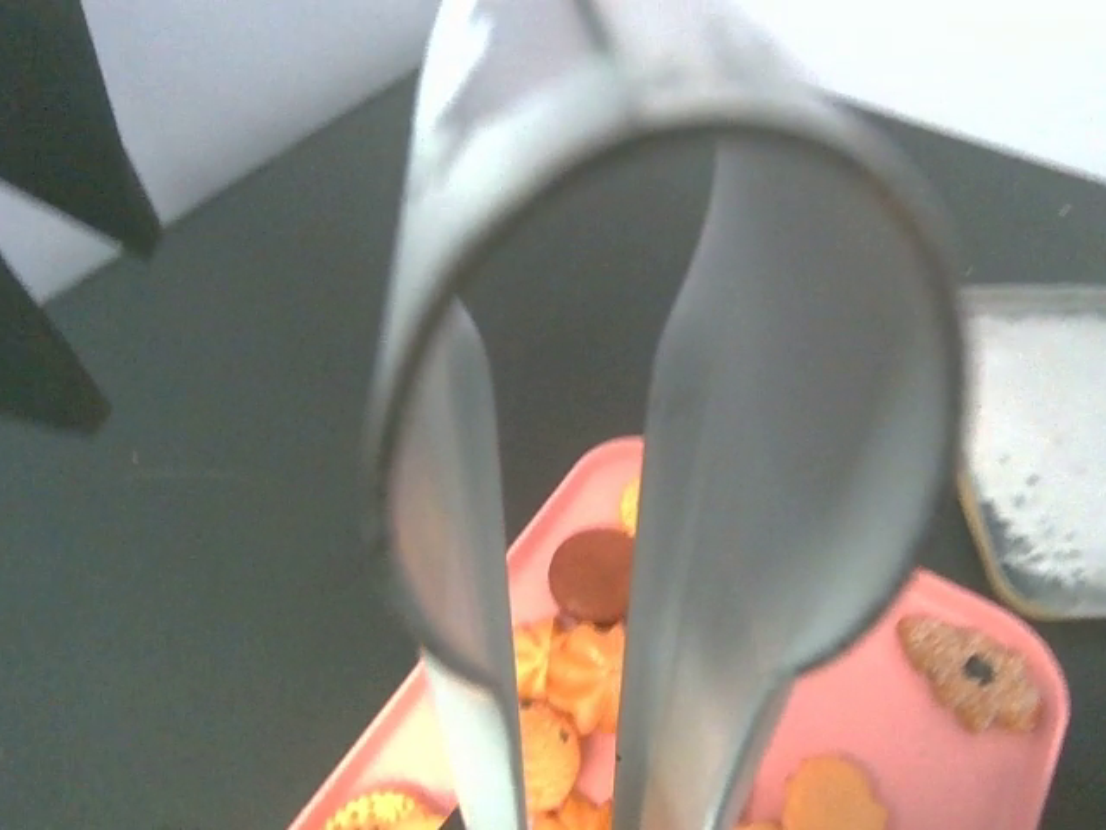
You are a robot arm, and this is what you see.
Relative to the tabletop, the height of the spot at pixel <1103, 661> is 0.0 inches.
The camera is 12.2 inches above the tabletop.
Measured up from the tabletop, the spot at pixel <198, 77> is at 2.1 inches.
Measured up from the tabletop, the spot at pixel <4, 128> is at 7.9 inches.
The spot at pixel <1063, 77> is 1.5 inches above the tabletop.
